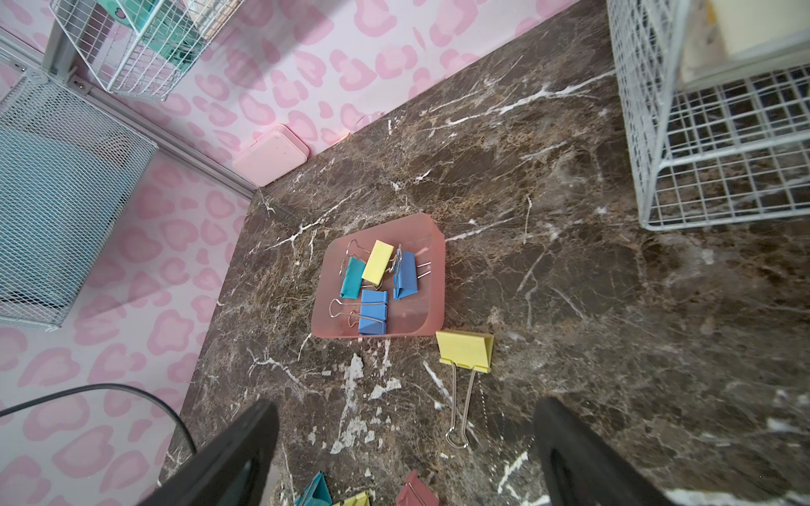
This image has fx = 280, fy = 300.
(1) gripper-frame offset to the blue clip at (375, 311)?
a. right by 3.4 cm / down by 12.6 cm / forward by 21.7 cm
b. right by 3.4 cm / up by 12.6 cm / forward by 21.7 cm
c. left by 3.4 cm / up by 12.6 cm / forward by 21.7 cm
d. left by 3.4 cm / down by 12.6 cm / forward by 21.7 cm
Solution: d
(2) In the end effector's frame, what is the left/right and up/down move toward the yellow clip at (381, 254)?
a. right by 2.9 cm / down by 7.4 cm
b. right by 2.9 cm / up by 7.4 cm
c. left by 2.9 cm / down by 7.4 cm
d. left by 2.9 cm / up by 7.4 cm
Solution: c
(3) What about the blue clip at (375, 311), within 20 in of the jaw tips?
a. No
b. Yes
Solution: b
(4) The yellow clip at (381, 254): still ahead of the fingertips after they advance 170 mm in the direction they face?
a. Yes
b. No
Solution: a
